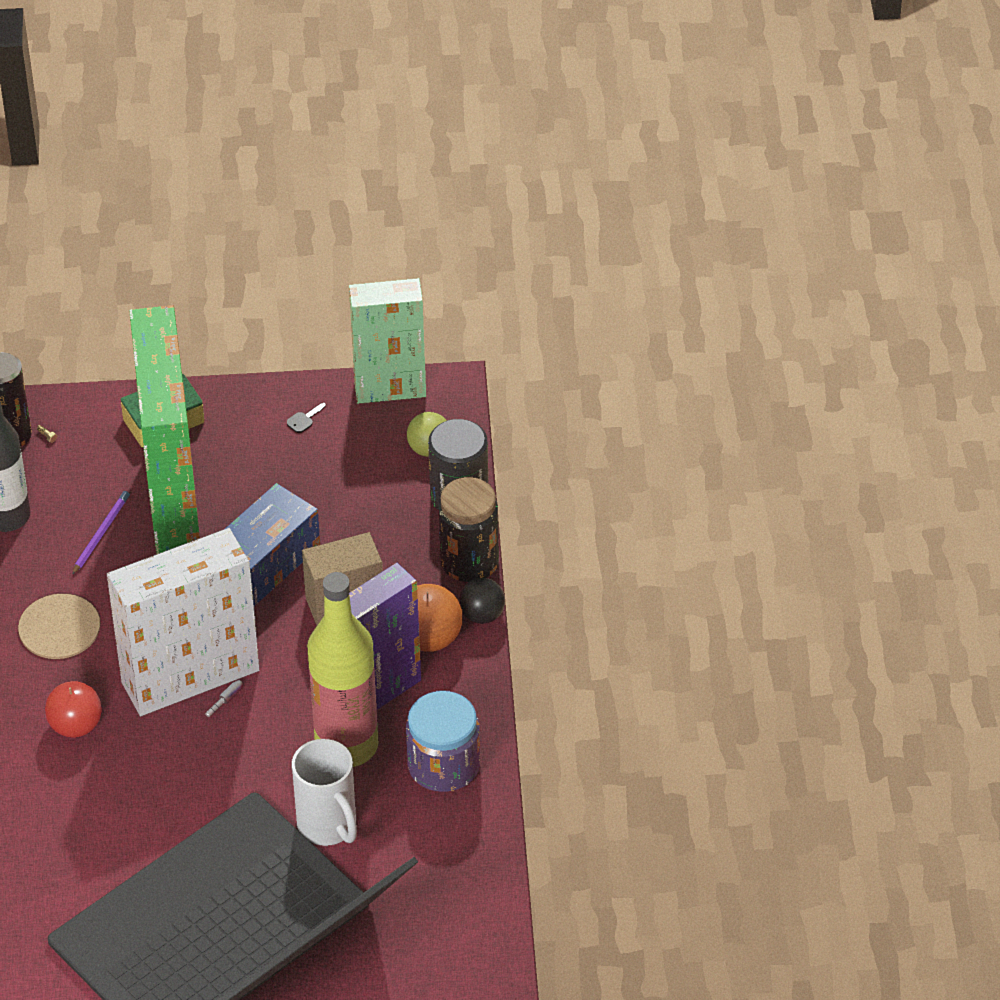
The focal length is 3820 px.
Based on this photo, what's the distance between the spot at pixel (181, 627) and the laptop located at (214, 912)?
~35 cm
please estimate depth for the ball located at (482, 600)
~466 cm
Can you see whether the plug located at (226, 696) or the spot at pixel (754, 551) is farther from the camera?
the spot at pixel (754, 551)
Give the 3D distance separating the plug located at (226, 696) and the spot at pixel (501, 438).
~154 cm
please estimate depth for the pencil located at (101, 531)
~479 cm
